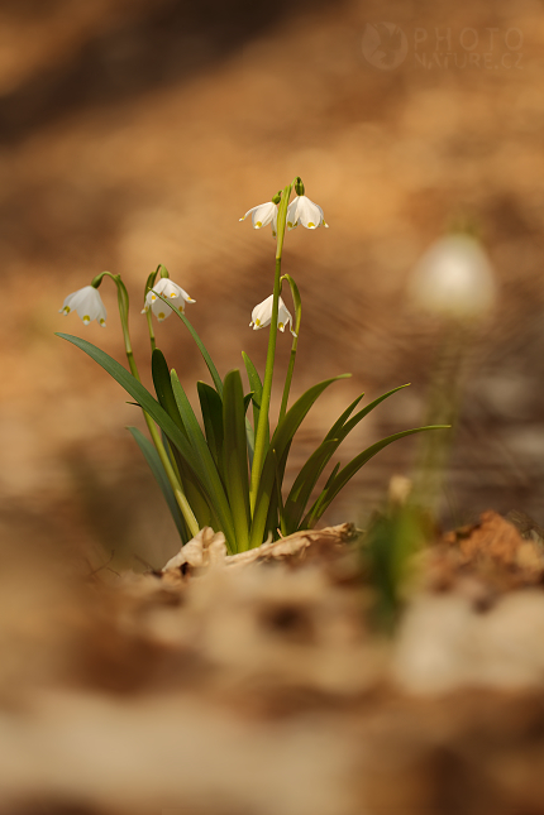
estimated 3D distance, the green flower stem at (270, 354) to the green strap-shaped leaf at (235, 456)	62 millimetres
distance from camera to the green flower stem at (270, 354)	502 millimetres
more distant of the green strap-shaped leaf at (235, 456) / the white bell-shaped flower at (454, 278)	The green strap-shaped leaf
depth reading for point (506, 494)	614 millimetres
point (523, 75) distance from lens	655 millimetres
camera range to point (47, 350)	654 millimetres
